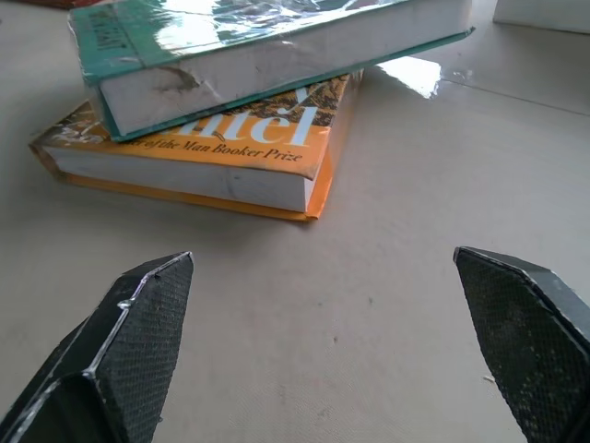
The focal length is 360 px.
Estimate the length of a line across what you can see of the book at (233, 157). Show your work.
Actual span: about 16.6 cm
Edge pixels: (57, 177), (341, 145)
Apparent span = sqrt((341 - 57)^2 + (177 - 145)^2) = 286 px
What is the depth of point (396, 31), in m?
0.214
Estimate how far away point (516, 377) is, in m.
0.073
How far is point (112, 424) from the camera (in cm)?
6.0
